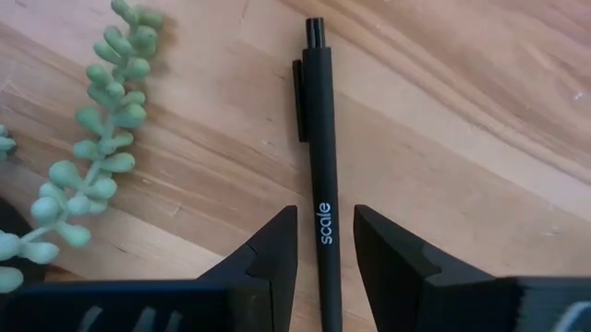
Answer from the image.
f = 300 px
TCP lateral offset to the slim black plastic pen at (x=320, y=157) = 0.3 cm left
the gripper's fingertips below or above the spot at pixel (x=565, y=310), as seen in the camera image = above
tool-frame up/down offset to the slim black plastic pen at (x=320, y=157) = 2.0 cm up
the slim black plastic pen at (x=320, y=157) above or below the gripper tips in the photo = above
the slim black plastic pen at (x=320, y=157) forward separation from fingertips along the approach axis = 0.9 cm
